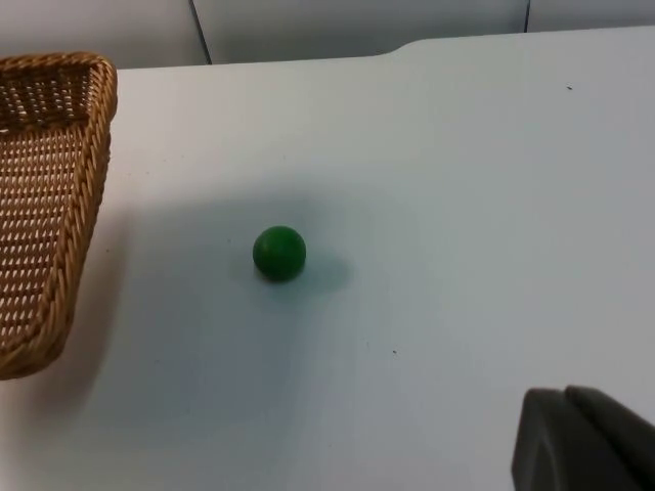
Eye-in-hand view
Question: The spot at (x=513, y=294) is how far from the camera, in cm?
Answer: Approximately 48.9 cm.

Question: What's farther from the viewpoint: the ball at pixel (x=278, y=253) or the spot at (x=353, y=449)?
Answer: the ball at pixel (x=278, y=253)

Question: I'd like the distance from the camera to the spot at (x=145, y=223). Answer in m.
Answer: 0.594 m from the camera.

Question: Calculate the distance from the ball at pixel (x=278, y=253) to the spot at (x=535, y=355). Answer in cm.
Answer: approx 20.9 cm

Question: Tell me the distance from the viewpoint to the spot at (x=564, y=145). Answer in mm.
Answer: It's about 593 mm away.

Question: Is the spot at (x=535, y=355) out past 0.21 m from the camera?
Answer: Yes.

